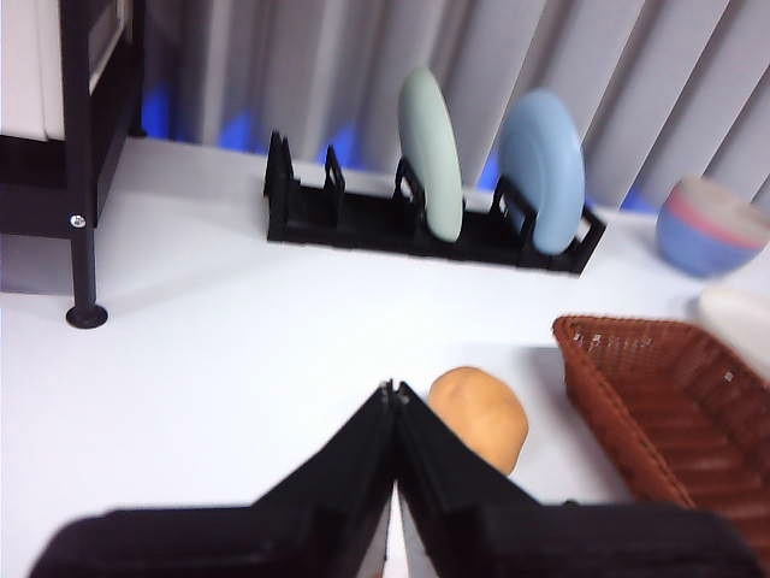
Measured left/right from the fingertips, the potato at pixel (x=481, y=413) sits 2 in to the right.
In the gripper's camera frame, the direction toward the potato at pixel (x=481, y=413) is down.
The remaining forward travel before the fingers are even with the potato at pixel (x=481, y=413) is 8 in.
